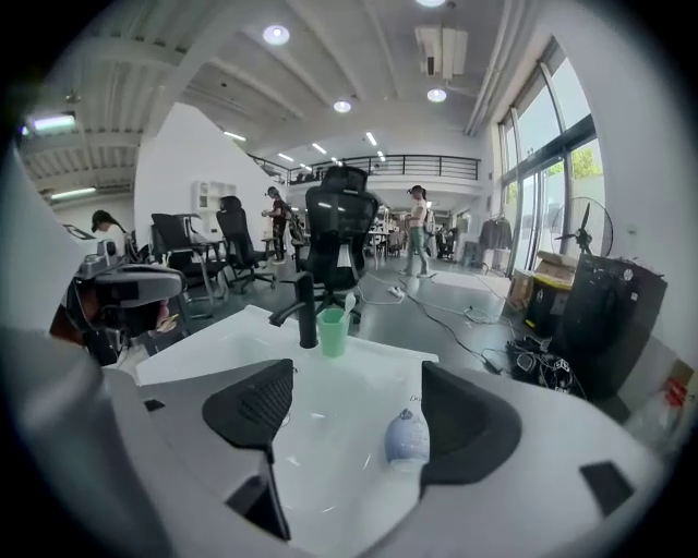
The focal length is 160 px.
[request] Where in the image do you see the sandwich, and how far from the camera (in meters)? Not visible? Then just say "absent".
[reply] absent
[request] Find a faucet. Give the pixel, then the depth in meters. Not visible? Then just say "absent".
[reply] (300,312), 0.35 m
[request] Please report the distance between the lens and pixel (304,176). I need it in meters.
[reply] 5.42
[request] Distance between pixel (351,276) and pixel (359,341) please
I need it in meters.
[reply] 0.88
